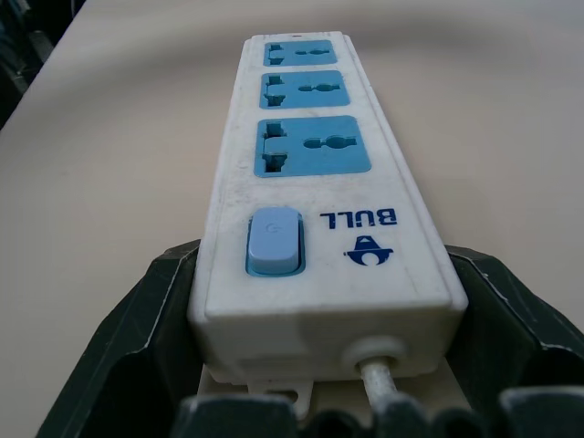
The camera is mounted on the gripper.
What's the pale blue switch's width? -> 1.0 cm
